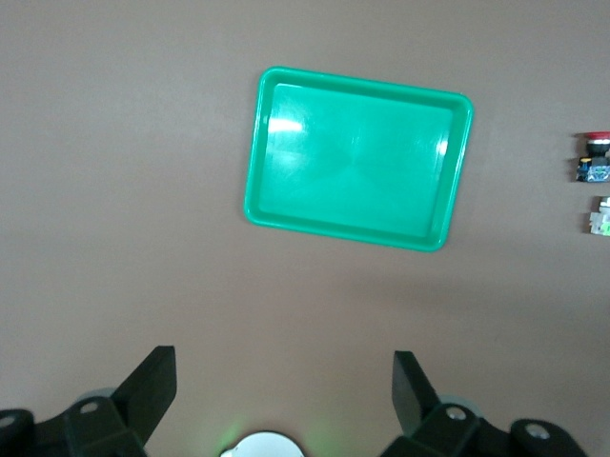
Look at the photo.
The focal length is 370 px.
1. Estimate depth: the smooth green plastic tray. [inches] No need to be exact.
24
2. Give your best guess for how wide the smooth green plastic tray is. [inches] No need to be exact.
13
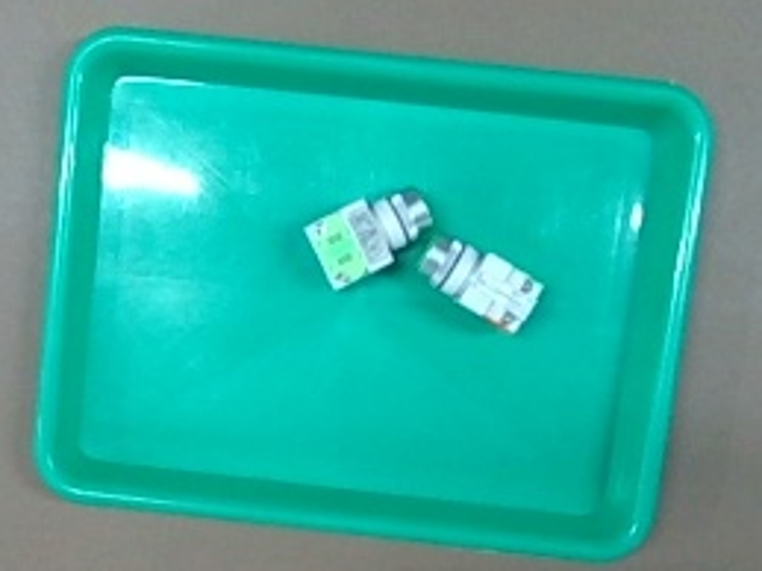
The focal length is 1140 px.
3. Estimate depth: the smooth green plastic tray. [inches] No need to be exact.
25
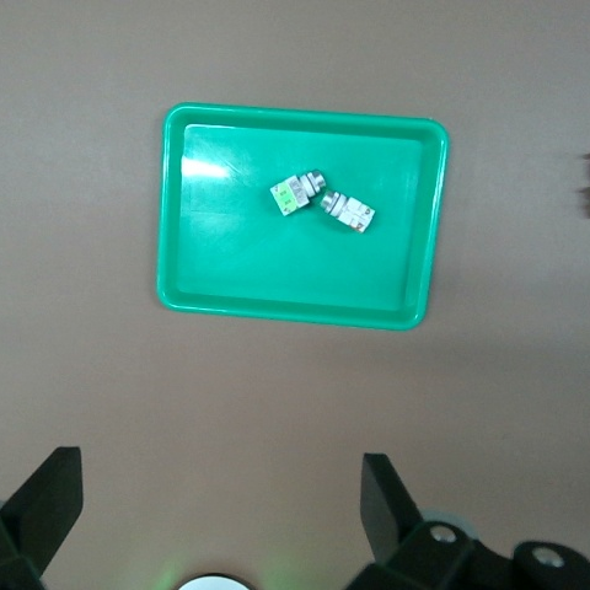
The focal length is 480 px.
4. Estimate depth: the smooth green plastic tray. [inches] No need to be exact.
24
